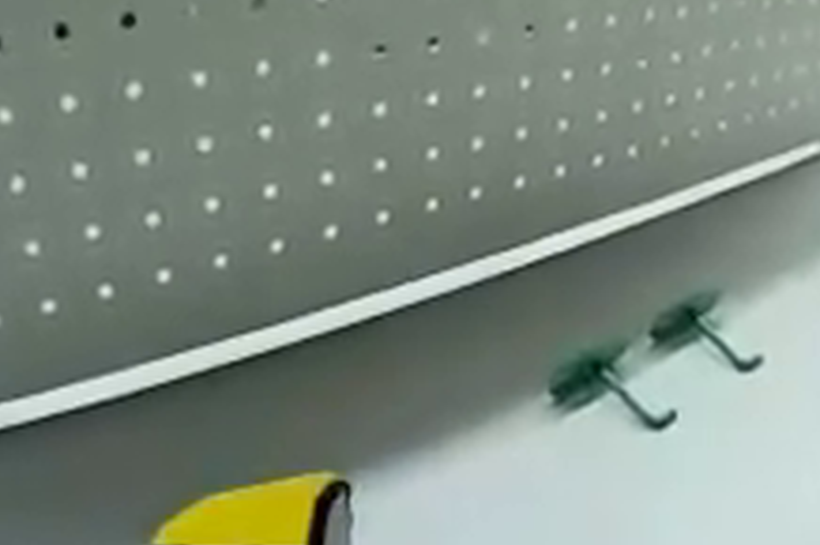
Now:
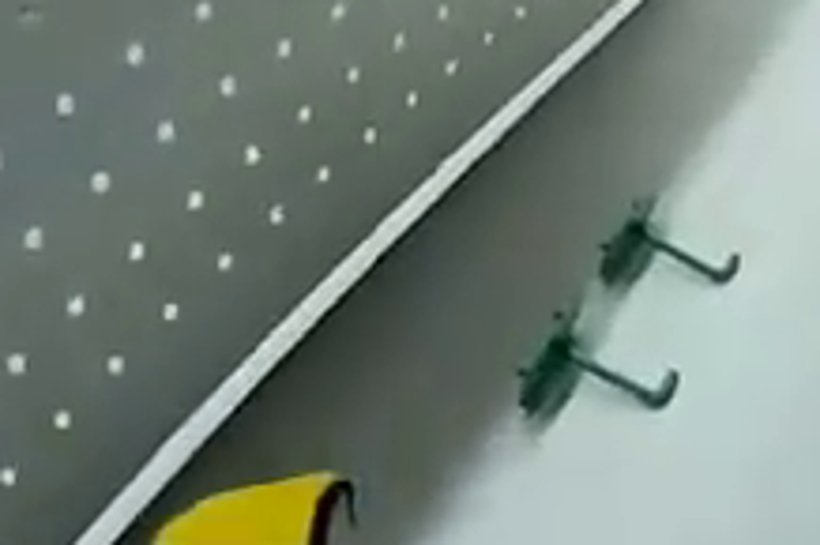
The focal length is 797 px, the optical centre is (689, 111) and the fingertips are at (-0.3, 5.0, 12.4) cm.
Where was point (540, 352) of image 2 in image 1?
[577, 361]
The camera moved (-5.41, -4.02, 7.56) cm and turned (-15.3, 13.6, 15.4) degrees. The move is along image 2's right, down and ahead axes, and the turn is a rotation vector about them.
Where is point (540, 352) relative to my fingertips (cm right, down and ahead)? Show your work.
In image 1: (577, 361)
Lens distortion: small
Corrected for the turn = (577, 361) rotated by (15.3, -13.6, -15.4) degrees = (430, 195)
Shift in y = 195 - 352 = -157 px
Pixels from centre = 195 - 111 = 84 px
Depth = (focal length * move down - pixels from centre * move ahead) / shift = (797 * (-4.02) - 84 * 7.56) / (-157) = (-3203.94 - 635.04) / (-157) = -3838.98 / (-157) = 24.5 cm
Right of the camera ≈ -4.8 cm
Down from the camera ≈ 7.7 cm
Offset = (right, down, depth) - fingertips = (-4.8, 7.7, 24.5) - (-0.3, 5.0, 12.4) = (-4.5, 2.7, 12.1) cm
Would the fingertips close on that exact spot? no
